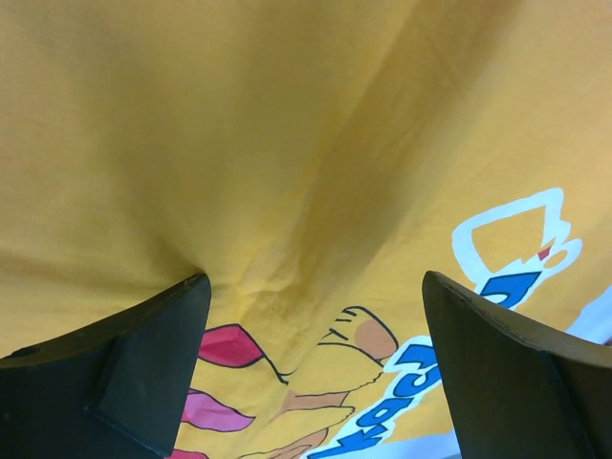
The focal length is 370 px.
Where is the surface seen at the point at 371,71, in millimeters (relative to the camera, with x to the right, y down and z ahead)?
(18, -46, 108)

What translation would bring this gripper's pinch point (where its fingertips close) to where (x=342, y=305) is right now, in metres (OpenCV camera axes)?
(0.014, 0.016, 0.027)

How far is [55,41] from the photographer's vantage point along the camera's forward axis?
8.1 cm

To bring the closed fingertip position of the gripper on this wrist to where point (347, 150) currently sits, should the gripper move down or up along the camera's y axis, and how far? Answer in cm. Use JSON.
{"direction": "up", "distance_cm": 4.6}

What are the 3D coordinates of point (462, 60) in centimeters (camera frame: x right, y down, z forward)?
(4.7, -5.3, 11.5)

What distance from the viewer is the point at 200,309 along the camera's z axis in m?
0.135

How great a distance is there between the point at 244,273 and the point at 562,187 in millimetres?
156

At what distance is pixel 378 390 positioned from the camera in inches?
10.22

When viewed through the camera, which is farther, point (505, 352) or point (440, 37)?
point (440, 37)

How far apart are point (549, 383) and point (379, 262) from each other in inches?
4.13

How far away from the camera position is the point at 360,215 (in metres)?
0.142

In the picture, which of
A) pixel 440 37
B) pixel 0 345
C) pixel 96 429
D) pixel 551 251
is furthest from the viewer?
pixel 551 251

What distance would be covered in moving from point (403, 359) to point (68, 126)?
21.9 centimetres

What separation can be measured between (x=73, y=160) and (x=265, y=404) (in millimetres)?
169

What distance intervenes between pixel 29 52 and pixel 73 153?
24 millimetres

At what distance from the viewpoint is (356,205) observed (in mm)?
139

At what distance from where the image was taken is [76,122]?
0.092 meters

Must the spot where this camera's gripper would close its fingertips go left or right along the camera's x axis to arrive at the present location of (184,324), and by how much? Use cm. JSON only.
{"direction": "left", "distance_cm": 4.1}

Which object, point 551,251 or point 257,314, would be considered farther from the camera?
point 551,251

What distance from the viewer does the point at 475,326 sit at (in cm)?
9.5

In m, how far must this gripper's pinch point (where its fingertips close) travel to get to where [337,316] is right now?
0.041

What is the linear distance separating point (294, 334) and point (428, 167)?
0.313 ft

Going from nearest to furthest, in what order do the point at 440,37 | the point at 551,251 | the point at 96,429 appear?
the point at 96,429, the point at 440,37, the point at 551,251

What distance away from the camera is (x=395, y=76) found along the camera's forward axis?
0.368 feet

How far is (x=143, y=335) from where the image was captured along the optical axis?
0.301ft

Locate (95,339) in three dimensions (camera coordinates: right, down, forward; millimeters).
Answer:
(-46, 23, 79)

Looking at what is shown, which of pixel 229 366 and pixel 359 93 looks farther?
pixel 229 366
